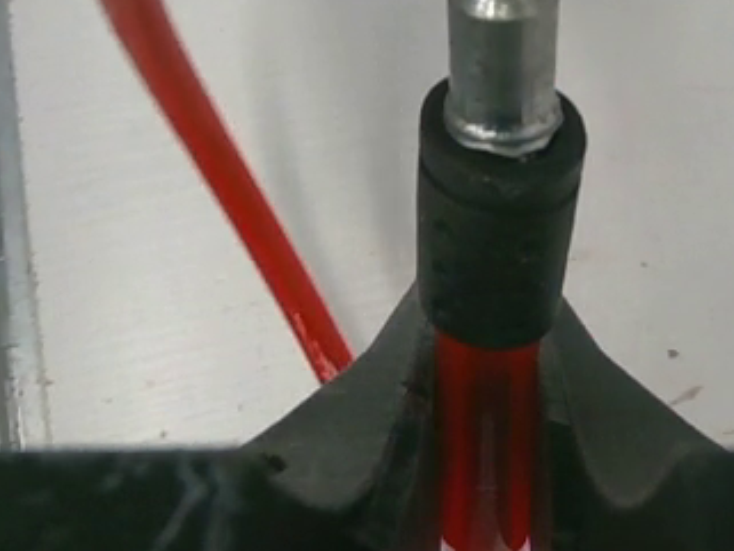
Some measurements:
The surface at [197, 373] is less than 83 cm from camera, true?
yes
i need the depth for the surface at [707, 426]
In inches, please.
12.8 in
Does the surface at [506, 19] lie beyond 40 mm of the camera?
yes
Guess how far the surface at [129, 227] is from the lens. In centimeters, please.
35.4 cm
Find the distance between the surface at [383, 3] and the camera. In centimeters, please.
35.4 cm
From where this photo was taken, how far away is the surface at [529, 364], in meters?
0.106 m
